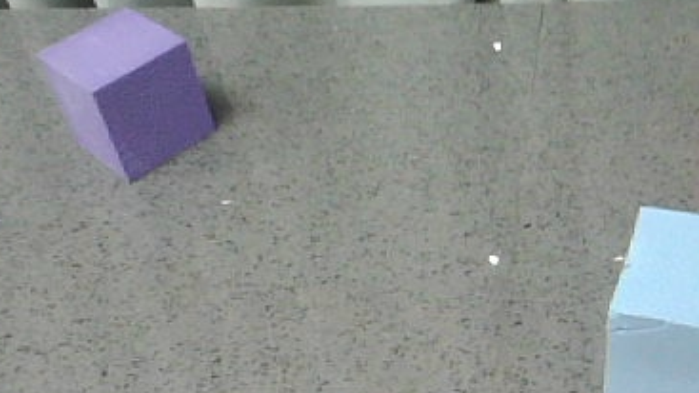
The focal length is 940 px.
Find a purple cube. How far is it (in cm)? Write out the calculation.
Position in the image: (128, 88)
Edge pixels: (96, 21), (165, 159)
Apparent size = sqrt((165 - 96)^2 + (159 - 21)^2) = 154 px
True size ≈ 8.3 cm
Depth = focal length * true size / apparent size = 940 * 8.3 / 154 = 50.7 cm
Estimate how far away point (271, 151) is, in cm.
52.3
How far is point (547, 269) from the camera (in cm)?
43.6
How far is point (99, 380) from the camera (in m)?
0.421
